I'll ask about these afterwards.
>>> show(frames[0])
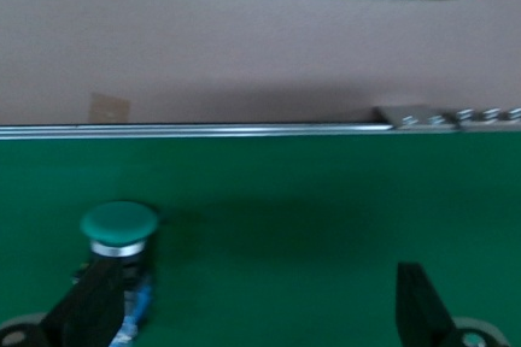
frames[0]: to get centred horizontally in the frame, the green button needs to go right.
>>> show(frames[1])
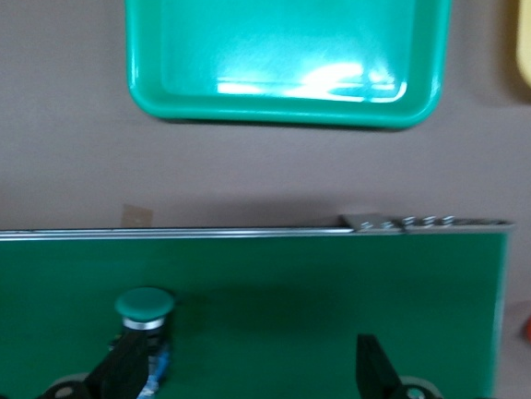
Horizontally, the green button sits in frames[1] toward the left.
